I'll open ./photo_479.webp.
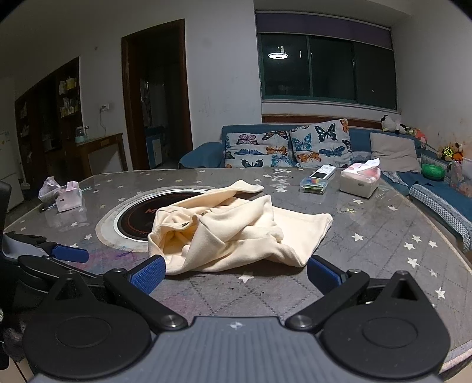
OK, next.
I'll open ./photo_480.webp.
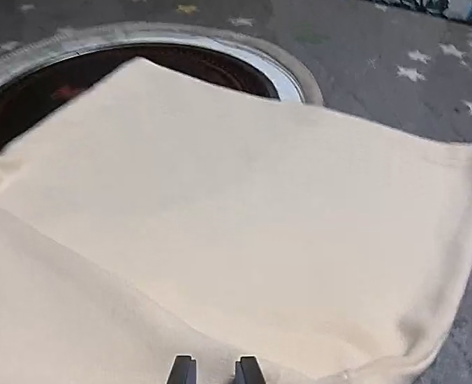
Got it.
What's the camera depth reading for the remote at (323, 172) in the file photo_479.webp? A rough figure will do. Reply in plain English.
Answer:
The camera is 0.6 m from the remote at (323, 172) in the file photo_479.webp.
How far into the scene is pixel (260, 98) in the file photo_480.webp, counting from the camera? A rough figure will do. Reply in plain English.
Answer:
Approximately 0.4 m.
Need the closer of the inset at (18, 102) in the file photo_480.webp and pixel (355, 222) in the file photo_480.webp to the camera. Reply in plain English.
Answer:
I'd say pixel (355, 222) in the file photo_480.webp.
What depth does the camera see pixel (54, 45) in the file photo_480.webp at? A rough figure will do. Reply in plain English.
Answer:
Depth: 0.5 m.
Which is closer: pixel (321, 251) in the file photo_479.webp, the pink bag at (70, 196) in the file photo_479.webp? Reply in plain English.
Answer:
Pixel (321, 251) in the file photo_479.webp, I think.
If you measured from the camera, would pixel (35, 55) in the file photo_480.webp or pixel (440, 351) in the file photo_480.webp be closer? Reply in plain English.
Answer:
Pixel (440, 351) in the file photo_480.webp sits closer.
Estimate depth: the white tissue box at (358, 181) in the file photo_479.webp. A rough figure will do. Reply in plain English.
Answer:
Maybe 0.5 m.
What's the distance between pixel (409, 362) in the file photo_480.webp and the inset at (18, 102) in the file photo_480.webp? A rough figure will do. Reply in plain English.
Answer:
About 0.3 m, straight-line.
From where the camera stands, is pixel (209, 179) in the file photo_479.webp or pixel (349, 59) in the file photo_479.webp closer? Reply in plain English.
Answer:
It's pixel (209, 179) in the file photo_479.webp.
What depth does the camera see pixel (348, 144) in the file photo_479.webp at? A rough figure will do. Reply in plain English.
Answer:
I'd estimate 1.9 m.
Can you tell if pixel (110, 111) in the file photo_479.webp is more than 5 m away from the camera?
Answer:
no
